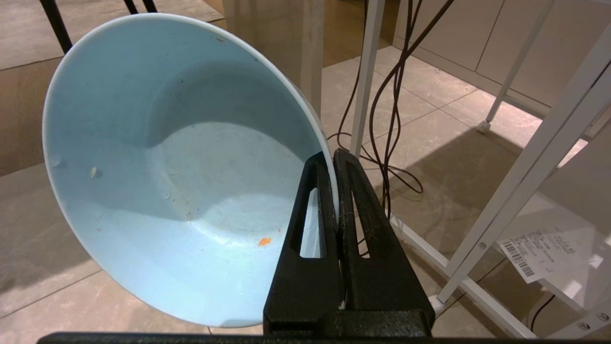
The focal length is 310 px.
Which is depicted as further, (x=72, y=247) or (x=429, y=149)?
(x=429, y=149)

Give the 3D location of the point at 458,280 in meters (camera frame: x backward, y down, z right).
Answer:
(-0.656, 0.227, 0.328)

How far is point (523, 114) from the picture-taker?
135.4 centimetres

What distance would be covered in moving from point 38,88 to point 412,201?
1.93 metres

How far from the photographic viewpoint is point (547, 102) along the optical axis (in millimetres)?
1268

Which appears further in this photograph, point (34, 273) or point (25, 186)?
point (25, 186)

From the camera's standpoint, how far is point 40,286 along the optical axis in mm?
831

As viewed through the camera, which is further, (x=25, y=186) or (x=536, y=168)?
(x=25, y=186)

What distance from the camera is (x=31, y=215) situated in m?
1.01

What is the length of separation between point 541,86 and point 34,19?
3.23 metres

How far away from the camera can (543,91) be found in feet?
4.12

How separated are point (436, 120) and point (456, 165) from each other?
0.28m

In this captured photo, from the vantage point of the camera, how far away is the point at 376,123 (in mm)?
1316

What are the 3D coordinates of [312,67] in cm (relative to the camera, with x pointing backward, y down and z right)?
(-83.7, -29.1, 1.9)

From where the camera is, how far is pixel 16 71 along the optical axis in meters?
1.75

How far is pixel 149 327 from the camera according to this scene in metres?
0.76

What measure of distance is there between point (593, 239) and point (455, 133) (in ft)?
2.50

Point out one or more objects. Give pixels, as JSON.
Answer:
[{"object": "dish", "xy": [181, 191]}]
